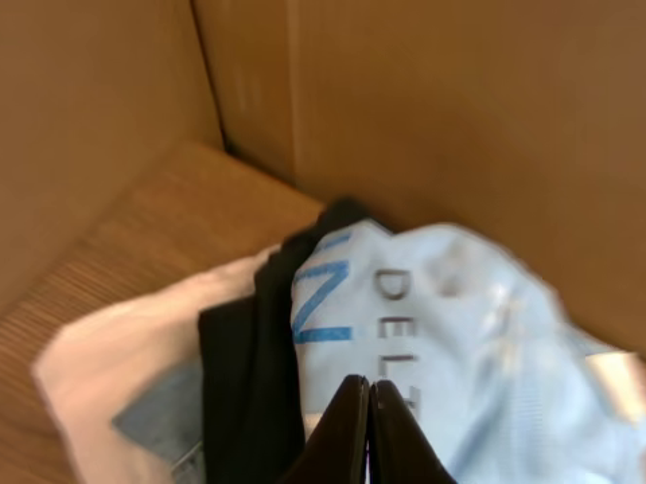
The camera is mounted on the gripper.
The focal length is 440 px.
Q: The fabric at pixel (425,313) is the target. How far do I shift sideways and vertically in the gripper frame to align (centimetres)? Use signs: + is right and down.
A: 2.5, 4.2
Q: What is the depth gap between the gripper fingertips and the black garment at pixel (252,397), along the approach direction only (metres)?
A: 0.090
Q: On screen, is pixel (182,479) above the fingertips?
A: Nope
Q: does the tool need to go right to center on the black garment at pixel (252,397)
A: Nope
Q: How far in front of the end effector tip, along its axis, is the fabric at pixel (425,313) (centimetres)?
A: 9.0
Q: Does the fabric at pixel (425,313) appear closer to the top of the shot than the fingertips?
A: Yep
